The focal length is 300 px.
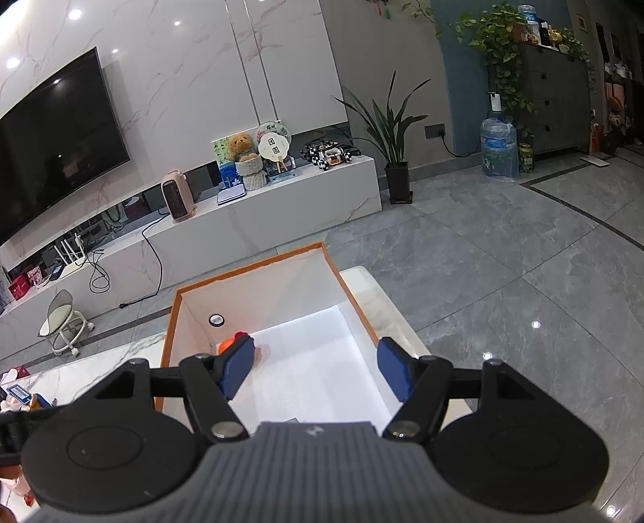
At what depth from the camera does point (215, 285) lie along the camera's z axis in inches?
15.47

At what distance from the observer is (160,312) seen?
1319 mm

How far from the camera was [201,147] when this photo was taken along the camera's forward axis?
56.91 inches

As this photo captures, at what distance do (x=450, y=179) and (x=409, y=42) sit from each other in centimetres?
95.6

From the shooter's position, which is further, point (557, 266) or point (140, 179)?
point (140, 179)

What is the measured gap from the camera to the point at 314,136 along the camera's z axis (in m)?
1.603

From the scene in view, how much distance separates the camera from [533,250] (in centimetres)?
106.4

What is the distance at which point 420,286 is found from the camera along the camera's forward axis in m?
1.072

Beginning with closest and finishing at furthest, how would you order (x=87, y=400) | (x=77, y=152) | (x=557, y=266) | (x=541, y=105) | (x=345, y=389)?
(x=87, y=400) → (x=345, y=389) → (x=557, y=266) → (x=77, y=152) → (x=541, y=105)

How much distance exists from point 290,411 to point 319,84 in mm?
1637

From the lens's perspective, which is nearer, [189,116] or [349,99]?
[189,116]

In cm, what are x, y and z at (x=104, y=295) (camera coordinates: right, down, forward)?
(-118.7, 13.3, 138.5)

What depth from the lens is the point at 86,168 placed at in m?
1.186

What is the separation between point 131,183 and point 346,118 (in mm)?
1278

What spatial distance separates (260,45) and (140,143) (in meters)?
0.826

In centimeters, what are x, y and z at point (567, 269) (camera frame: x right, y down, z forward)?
(101.0, -0.6, 90.9)

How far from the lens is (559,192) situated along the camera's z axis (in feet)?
4.596

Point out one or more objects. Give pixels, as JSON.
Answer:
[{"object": "toy", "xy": [226, 345]}]
